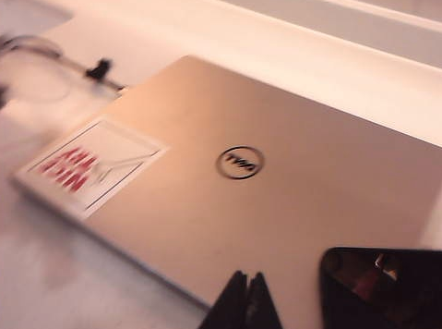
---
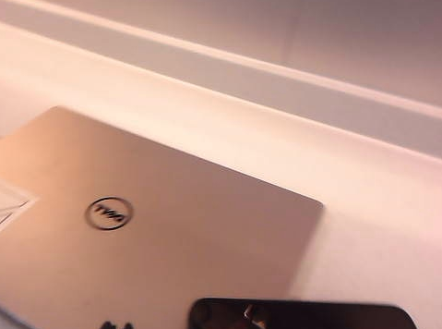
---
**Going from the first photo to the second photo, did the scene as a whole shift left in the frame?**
yes

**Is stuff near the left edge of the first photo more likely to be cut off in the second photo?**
yes

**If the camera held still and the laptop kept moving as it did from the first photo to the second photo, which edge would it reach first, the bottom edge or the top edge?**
the bottom edge

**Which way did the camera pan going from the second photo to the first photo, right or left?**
left

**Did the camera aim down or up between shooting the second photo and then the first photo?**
down

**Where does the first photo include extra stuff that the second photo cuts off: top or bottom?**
bottom

